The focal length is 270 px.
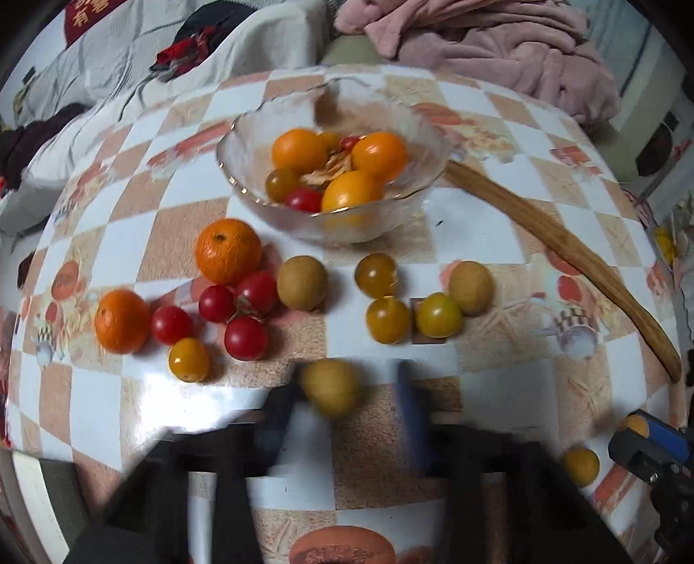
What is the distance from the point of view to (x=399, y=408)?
0.117m

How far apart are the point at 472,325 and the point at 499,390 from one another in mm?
39

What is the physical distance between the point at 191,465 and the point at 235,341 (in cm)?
6.1

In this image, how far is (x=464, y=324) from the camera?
0.443 ft

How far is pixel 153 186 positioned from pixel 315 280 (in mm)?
188

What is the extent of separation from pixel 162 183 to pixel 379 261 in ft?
0.653

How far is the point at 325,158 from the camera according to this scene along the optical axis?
0.157 metres

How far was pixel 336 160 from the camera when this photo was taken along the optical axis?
0.497 ft

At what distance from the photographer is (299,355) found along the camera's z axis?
128mm

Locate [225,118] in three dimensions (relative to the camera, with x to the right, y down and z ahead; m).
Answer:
(-0.124, -0.170, 0.221)

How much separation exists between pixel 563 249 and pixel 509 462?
0.163m

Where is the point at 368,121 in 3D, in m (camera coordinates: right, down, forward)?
(0.016, -0.121, 0.178)

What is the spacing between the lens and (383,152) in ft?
0.479

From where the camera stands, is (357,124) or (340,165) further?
(357,124)

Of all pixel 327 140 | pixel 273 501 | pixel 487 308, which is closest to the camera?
pixel 273 501

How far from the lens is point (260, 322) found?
0.124 m

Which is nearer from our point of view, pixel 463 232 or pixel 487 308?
pixel 487 308

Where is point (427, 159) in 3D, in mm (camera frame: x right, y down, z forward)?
(47, -73, 144)

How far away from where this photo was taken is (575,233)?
0.168 meters

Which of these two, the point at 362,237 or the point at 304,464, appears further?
the point at 362,237

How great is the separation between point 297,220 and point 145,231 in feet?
0.459

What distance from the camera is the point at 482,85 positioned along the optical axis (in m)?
0.259

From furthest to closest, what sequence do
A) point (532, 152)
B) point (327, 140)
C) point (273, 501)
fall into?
point (532, 152) → point (327, 140) → point (273, 501)
